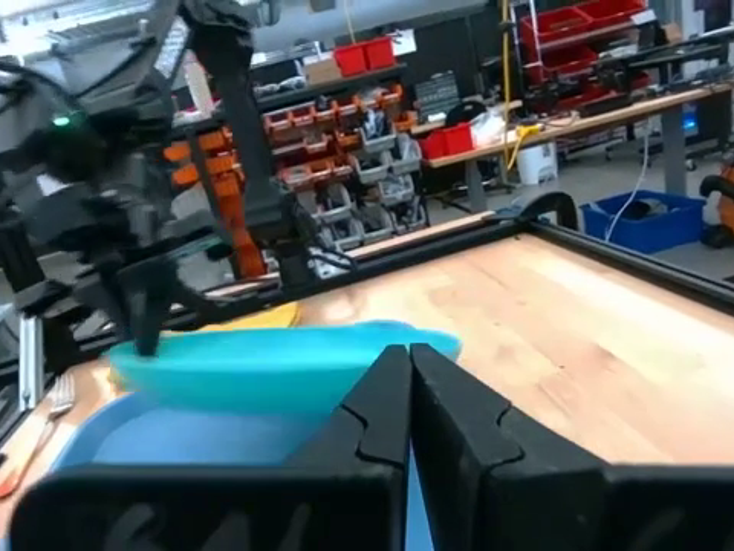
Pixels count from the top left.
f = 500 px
Query: Okay, how far behind the spot at (522, 366) does the spot at (534, 309) sit?
Result: 98 millimeters
Query: What's the distance to the spot at (649, 101) from the camera position?
Result: 2446 millimeters
Query: What distance is the spot at (381, 440) from the camera at?
Result: 64 millimeters
